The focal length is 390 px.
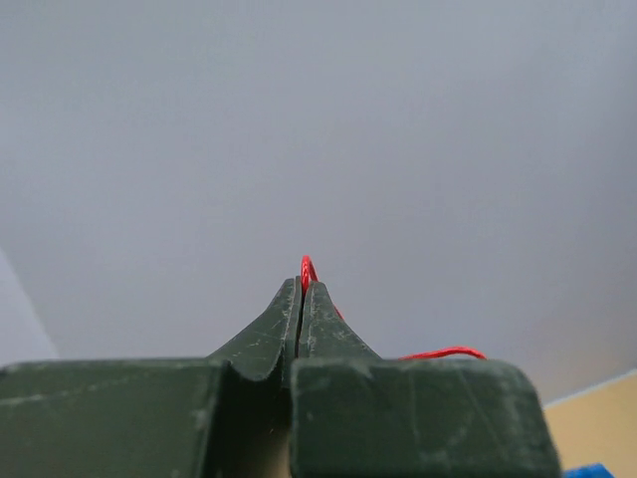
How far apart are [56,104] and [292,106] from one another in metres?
0.292

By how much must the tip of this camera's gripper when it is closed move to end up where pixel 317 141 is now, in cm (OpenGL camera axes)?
(-0.1, 16.3, -40.8)

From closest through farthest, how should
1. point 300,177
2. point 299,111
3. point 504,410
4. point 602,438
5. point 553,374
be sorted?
point 504,410 < point 299,111 < point 300,177 < point 602,438 < point 553,374

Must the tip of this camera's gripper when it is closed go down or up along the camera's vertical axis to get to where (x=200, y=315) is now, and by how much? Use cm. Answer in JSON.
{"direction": "down", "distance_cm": 9.9}

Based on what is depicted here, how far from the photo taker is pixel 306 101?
0.529 m

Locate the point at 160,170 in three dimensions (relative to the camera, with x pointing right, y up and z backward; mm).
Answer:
(-222, 102, -534)

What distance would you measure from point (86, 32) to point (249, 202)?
28.2 centimetres

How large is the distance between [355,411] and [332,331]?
0.062 metres

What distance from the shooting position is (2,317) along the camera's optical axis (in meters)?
0.558

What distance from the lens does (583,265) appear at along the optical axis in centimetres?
77.4

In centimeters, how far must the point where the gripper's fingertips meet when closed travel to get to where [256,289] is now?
50.5

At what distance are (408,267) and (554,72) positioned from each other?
1.226 feet

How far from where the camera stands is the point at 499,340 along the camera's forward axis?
0.808 m

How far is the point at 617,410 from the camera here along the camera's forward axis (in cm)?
84.6

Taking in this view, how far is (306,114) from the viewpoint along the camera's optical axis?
21.14 inches

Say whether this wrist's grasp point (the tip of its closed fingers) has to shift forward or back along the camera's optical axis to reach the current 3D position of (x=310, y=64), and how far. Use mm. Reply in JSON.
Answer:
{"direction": "forward", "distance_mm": 360}

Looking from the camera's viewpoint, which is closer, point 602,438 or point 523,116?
point 523,116

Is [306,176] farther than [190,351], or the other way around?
[190,351]

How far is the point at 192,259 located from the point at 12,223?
0.786 ft

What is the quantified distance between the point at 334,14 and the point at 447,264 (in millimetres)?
443

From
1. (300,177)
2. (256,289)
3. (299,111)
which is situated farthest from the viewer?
(256,289)

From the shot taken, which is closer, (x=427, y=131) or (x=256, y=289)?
(x=427, y=131)

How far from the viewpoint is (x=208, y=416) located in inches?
1.44

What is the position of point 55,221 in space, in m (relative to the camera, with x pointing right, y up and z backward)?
(-0.370, 0.032, -0.535)

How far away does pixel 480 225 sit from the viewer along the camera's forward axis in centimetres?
67.4

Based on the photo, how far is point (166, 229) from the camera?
0.573 metres

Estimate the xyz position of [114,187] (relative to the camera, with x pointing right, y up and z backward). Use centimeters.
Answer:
(-28.5, 7.9, -53.4)
